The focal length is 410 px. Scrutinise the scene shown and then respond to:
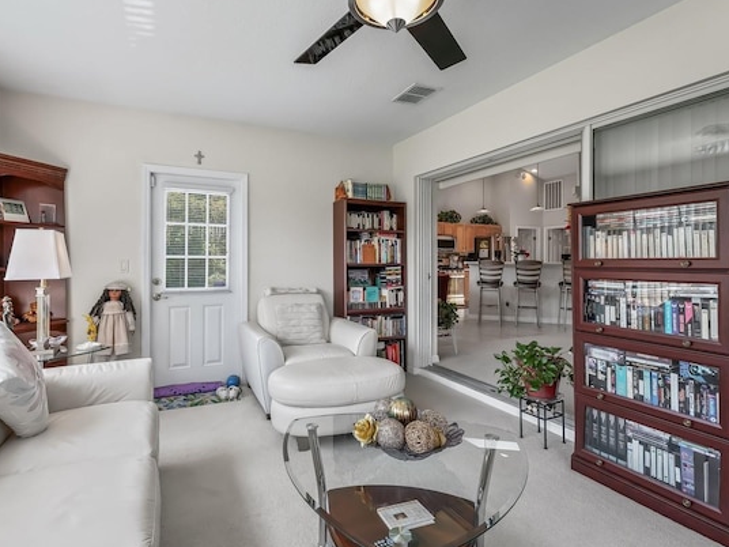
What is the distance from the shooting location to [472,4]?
2098mm

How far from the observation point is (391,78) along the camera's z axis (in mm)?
2951

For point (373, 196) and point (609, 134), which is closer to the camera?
point (609, 134)

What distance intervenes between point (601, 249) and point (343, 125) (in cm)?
264

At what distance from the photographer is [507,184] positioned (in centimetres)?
892

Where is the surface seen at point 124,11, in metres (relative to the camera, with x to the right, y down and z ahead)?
(-1.28, -1.40, 2.17)

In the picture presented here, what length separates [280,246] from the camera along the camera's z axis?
4.11 m

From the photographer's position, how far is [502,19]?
2.23 metres

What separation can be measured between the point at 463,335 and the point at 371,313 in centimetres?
247

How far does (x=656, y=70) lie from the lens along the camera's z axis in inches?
86.1

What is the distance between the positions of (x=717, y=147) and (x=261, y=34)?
253 centimetres

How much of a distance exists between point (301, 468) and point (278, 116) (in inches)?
122

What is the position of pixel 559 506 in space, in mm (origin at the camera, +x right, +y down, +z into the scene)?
(938, 1120, 1985)

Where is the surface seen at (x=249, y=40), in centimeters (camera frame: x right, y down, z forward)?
(-69, -140, 244)

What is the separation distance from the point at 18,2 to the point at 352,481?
286 centimetres

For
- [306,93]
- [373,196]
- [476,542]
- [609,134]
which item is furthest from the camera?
[373,196]

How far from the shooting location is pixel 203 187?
3.87 m

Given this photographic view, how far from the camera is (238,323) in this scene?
3.95 meters

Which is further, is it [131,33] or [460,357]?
[460,357]

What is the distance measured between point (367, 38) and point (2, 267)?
2988 mm

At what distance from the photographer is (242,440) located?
2.73 m

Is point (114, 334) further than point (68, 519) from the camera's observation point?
Yes

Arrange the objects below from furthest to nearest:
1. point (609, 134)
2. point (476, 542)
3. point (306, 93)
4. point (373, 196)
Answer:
point (373, 196) → point (306, 93) → point (609, 134) → point (476, 542)
